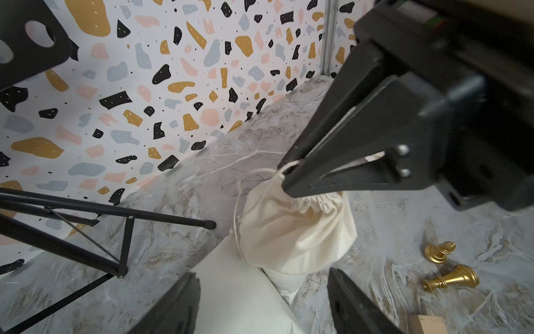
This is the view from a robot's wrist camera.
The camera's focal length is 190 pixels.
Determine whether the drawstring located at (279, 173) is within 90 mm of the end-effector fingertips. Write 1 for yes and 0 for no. 1
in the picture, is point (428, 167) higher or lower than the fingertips higher
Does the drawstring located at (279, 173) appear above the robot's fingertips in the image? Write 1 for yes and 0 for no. 1
